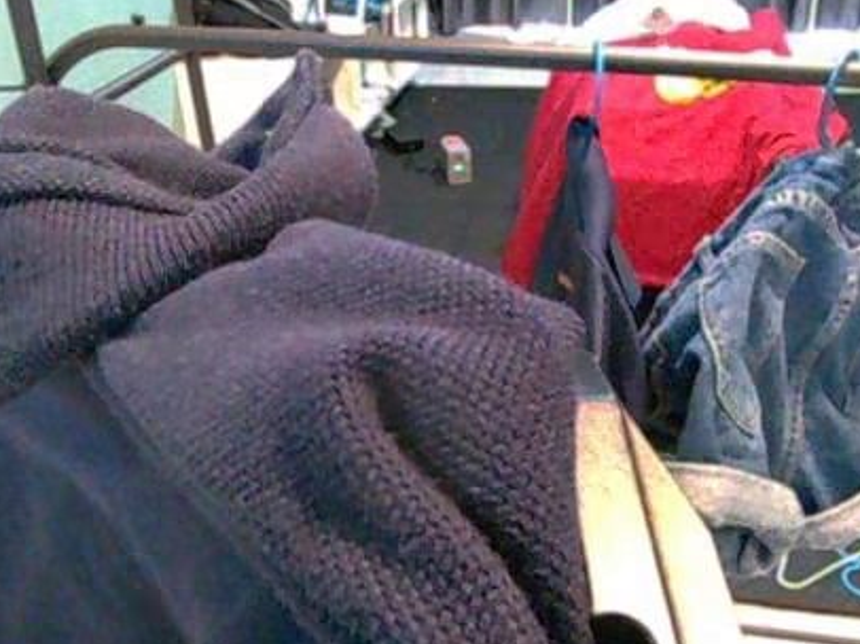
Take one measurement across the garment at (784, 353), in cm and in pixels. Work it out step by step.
Actual span ≈ 23.4 cm
Edges: (768, 181), (803, 546)
Span in the image = √((803 − 768)² + (546 − 181)²) = 367 px
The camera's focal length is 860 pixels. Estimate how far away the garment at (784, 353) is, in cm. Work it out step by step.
Distance = focal length × actual span ÷ span in the image = 860 × 23.4 ÷ 367 = 54.8 cm
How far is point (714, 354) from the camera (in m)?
0.502
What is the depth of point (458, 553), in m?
0.061
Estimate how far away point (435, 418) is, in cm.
6.4
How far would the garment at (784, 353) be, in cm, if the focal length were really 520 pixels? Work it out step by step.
Distance = focal length × actual span ÷ span in the image = 520 × 23.4 ÷ 367 = 33.2 cm
